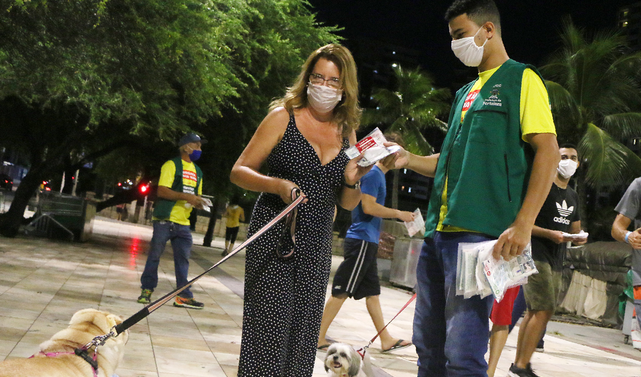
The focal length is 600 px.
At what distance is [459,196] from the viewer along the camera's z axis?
2674 millimetres

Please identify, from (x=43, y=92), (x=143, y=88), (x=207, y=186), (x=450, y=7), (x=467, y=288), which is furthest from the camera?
(x=207, y=186)

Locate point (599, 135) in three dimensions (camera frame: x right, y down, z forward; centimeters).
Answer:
(944, -178, 2013)

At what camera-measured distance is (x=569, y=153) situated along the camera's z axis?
6.00 m

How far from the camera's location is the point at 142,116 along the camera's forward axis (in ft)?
43.9

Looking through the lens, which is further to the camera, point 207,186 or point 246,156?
point 207,186

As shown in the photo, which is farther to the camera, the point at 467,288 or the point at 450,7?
the point at 450,7

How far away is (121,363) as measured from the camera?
4438 millimetres

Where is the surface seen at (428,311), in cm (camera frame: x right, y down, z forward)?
(53, 60, 291)

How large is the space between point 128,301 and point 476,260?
241 inches

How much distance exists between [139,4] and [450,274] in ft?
24.1

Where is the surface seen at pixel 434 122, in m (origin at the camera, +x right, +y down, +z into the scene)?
(7.03, -4.09, 36.88)

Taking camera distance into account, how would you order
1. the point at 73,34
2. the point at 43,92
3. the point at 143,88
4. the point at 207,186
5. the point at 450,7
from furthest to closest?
the point at 207,186
the point at 43,92
the point at 143,88
the point at 73,34
the point at 450,7

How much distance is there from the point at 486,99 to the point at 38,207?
1648 centimetres

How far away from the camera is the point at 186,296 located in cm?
786

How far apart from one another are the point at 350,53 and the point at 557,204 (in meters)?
3.29

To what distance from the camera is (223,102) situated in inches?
531

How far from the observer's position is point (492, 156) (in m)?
2.66

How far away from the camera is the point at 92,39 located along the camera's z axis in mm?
8638

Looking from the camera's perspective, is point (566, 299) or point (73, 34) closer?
point (73, 34)

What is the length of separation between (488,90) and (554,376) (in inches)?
186

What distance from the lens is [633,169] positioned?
21.1m

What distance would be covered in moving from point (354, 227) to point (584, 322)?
9955 mm
